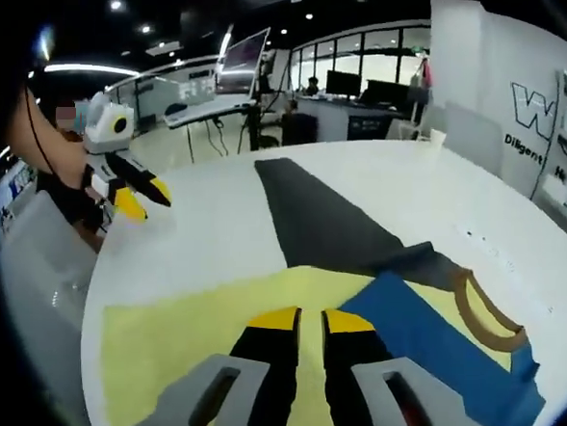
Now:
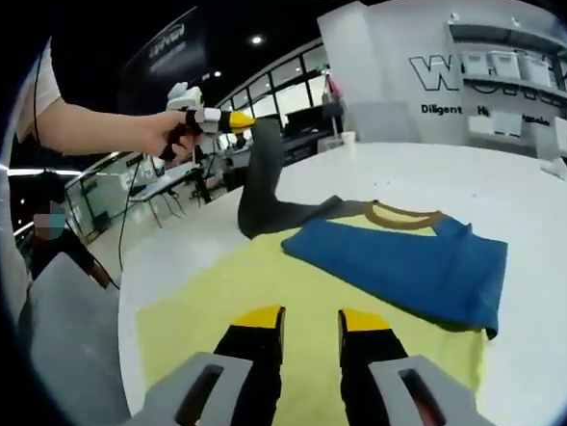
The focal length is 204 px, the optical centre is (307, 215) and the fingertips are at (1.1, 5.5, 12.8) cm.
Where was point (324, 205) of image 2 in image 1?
[411, 253]
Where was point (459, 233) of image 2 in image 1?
[525, 375]
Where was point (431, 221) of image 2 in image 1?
[513, 342]
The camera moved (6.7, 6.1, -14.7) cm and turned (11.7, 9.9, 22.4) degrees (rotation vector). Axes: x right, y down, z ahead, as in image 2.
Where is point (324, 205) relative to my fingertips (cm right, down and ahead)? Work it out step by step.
Match in image 1: (411, 253)
Lens distortion: too large to triangulate
Depth by eye ~ 37.6 cm
Right of the camera = (x - centre x) * depth / focal length = (324 - 307) * 37.6 / 204 = 3.1 cm
Down from the camera = (y - centre y) * depth / focal length = (205 - 215) * 37.6 / 204 = -1.8 cm
Offset = (right, down, depth) - fingertips = (3.1, -1.8, 37.6) - (1.1, 5.5, 12.8) = (2.0, -7.3, 24.8) cm
If I closed now, would that point be between the fingertips? no
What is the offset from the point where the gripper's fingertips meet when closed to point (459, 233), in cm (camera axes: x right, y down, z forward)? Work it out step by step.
Match in image 1: (525, 375)
Lens distortion: too large to triangulate
Depth by eye ~ 22.1 cm
Right of the camera ~ 20.7 cm
Down from the camera ~ 2.5 cm
Offset = (right, down, depth) - fingertips = (20.7, 2.5, 22.1) - (1.1, 5.5, 12.8) = (19.6, -3.0, 9.3) cm
If I closed now, would that point be between the fingertips? no
